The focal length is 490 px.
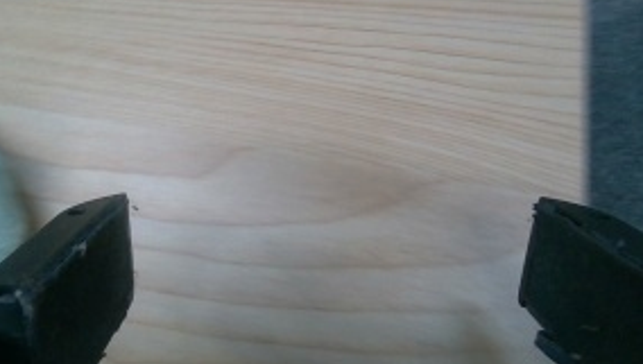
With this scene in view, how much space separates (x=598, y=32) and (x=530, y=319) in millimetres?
1062

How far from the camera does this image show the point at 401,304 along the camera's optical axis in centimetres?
12.1

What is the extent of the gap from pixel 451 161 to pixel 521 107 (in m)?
0.03

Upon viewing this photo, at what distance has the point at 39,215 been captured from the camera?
0.14 metres

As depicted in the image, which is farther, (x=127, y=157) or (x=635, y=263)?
(x=127, y=157)

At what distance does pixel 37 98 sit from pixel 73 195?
0.04 meters

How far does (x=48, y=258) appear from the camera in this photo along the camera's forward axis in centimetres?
6.8

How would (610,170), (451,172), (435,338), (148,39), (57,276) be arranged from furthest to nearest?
(610,170) → (148,39) → (451,172) → (435,338) → (57,276)

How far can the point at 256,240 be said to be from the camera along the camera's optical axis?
131mm

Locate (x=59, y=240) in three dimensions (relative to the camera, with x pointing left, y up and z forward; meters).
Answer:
(0.041, -0.009, 0.074)

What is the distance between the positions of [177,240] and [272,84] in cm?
5.9

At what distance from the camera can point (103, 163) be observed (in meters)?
0.15

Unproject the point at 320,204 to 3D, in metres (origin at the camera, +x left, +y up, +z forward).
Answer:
(0.001, -0.006, 0.136)

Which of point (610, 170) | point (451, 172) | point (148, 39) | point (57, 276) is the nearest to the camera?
point (57, 276)

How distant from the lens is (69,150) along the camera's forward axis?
0.15 m

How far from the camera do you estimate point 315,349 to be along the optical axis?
0.12 meters

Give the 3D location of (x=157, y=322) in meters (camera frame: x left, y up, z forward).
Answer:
(0.042, -0.036, 0.121)

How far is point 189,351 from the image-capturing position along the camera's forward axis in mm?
117

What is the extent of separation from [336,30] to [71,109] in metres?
0.09

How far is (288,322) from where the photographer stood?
0.393 ft

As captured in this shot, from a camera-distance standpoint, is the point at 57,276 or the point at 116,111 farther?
the point at 116,111

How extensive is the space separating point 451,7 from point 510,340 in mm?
111

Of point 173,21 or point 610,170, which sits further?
point 610,170
